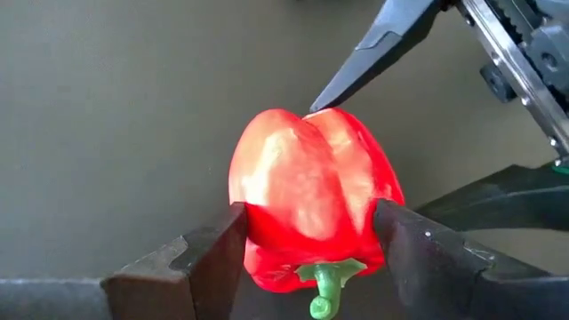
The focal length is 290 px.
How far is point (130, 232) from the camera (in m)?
0.147
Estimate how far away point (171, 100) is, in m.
0.179
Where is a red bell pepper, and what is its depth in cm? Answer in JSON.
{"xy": [311, 172], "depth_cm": 9.9}
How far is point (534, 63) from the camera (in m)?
0.099
